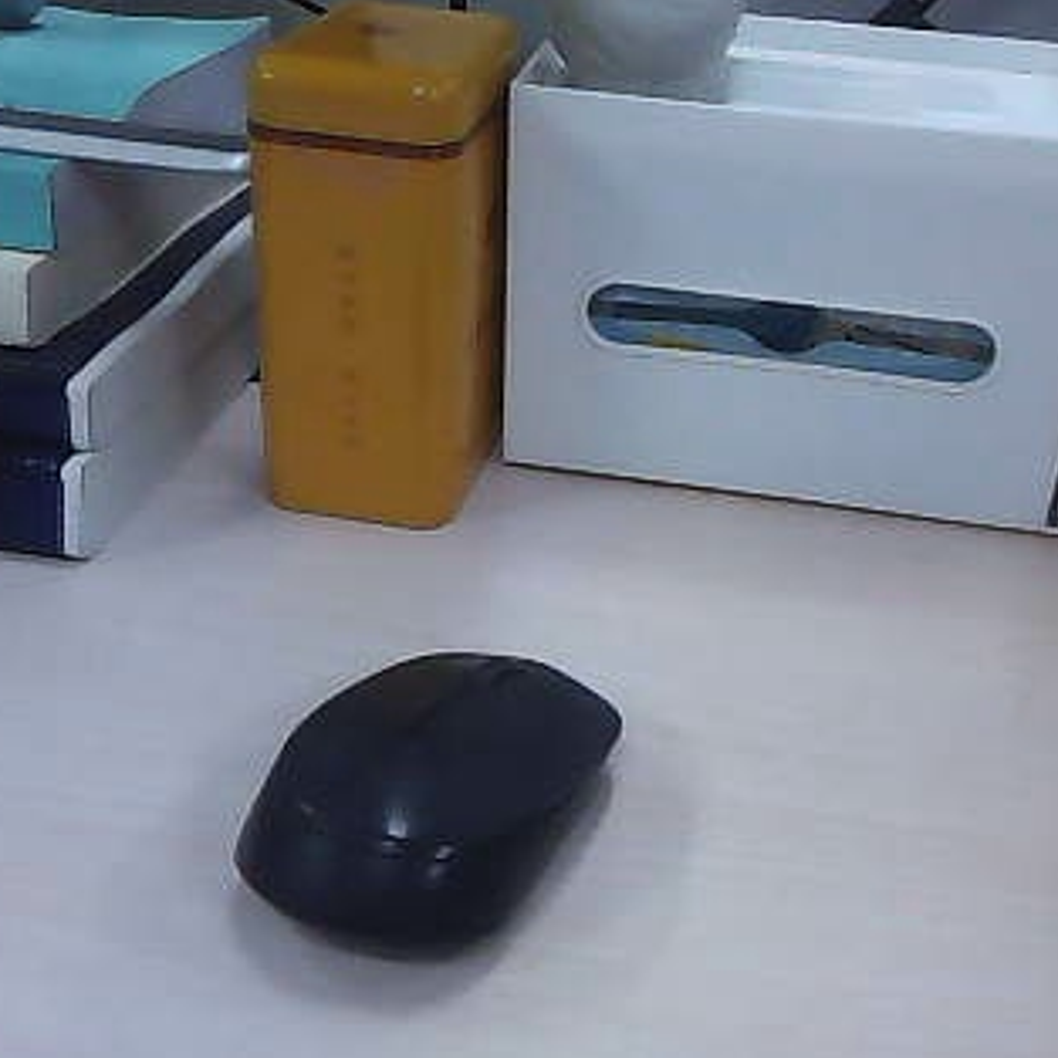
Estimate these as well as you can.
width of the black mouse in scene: 6.0 cm
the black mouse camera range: 30.6 cm
